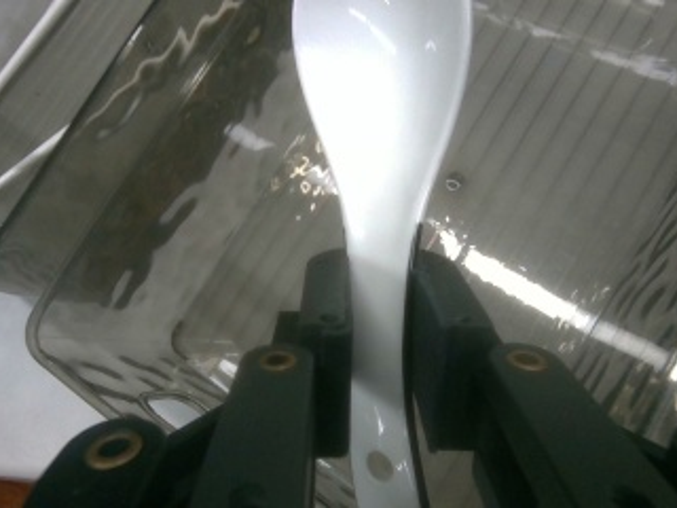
The surface at (580,360) — depth in centimeters?
Answer: Around 17.4 centimeters.
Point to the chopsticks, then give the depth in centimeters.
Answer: I can't spot any chopsticks.
What distance separates the white spoon located at (379,117) from the camera in centimeters?
Answer: 8.0 centimeters from the camera.
The ribbed bin floor located at (565,180) is how far from the camera in centimeters?
Answer: 18.9 centimeters, roughly.
Depth reading at the surface at (483,346) in centimeters?
Answer: Estimated at 7.3 centimeters.
